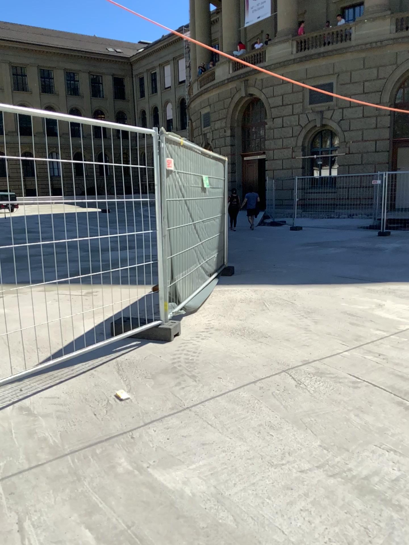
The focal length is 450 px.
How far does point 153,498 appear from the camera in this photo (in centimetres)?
216

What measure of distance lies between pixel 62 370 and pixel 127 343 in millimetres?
722

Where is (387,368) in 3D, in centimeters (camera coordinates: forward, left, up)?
(364, -147, -79)

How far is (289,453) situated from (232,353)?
1.55 meters

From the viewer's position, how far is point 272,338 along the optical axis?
4.38m

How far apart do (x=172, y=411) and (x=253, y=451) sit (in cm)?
68

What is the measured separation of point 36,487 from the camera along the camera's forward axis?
2.25 metres

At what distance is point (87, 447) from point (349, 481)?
1431 mm

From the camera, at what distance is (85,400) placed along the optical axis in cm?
315

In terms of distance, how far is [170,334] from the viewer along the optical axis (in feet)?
14.7

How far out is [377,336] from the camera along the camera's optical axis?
440 cm

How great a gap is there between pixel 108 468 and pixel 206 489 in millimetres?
548

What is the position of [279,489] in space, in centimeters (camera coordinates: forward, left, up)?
(220, -36, -106)

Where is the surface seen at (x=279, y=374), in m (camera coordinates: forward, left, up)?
(3.52, -0.57, -0.81)

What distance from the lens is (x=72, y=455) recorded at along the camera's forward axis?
2.51 meters

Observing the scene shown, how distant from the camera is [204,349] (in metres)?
4.12

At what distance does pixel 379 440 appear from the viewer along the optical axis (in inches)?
102
